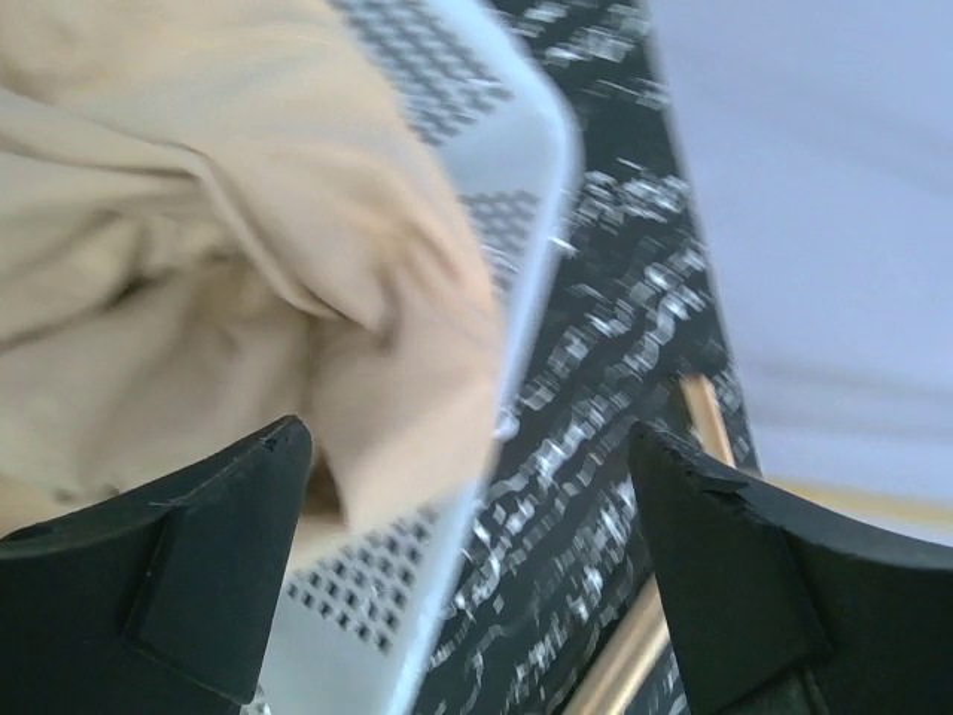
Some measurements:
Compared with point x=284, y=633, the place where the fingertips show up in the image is higher.
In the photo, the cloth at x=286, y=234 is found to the left of the gripper.
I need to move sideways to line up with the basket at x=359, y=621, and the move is 5.5 centimeters to the left.
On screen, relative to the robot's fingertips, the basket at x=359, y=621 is lower.
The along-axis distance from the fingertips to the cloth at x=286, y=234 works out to 6.7 centimeters.
